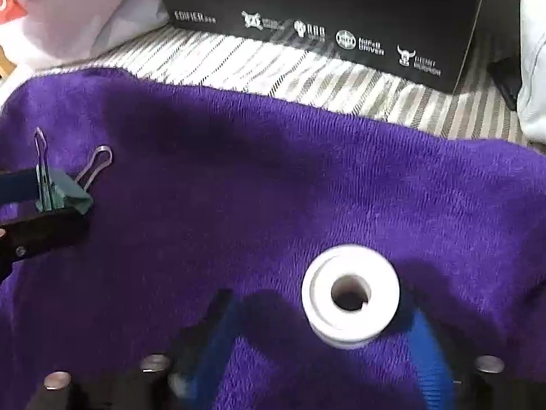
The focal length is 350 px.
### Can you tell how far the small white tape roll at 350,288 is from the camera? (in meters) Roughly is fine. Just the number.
0.11

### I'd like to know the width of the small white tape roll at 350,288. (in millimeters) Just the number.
29

